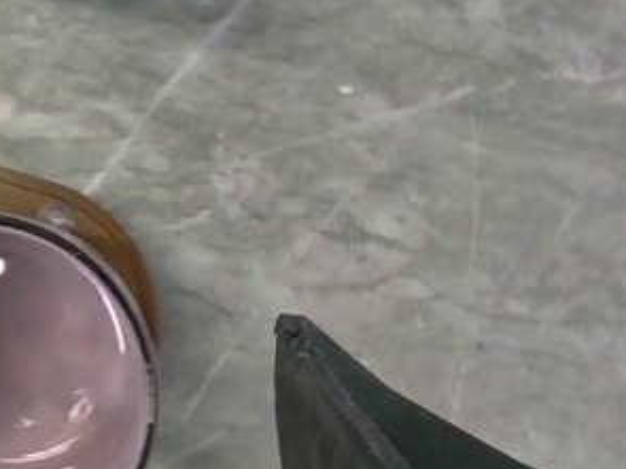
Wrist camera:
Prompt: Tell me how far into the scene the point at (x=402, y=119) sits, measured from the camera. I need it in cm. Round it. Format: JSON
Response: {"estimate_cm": 34}

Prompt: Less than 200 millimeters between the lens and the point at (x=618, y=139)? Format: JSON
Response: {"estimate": false}

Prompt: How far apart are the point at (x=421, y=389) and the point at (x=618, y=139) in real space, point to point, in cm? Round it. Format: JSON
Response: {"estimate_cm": 12}

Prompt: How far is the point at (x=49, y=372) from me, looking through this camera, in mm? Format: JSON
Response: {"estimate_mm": 290}

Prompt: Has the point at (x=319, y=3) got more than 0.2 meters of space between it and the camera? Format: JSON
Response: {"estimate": true}

